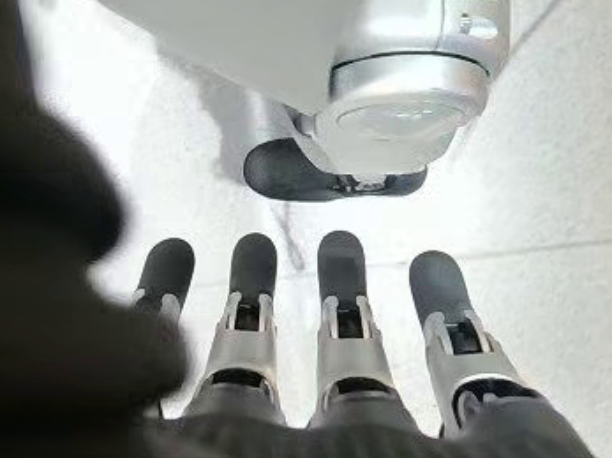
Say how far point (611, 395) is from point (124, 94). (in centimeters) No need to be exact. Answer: 56 cm
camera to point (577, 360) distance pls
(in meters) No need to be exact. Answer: 0.51 m
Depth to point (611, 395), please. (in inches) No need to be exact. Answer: 20 in
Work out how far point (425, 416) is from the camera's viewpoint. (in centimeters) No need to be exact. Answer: 53 cm
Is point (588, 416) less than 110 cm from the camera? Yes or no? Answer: yes
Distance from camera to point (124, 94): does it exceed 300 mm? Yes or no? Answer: yes
